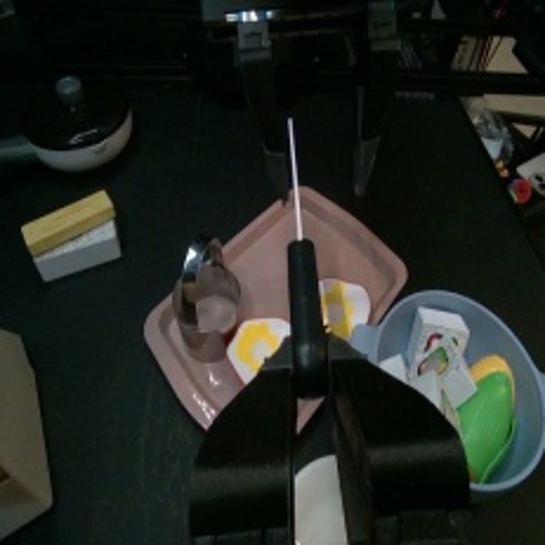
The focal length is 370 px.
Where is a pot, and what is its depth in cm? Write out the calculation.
Location: (69, 128)
Opposite edges: (25, 117), (128, 132)
Apparent size = √((128 - 25)² + (132 - 117)²) = 104 px
Actual size ≈ 10.3 cm
Depth = focal length × actual size / apparent size = 370 × 10.3 / 104 = 36.6 cm
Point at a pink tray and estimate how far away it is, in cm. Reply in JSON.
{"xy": [347, 251], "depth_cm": 36.6}
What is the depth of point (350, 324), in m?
0.30
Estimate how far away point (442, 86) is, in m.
0.53
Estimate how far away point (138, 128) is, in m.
0.44
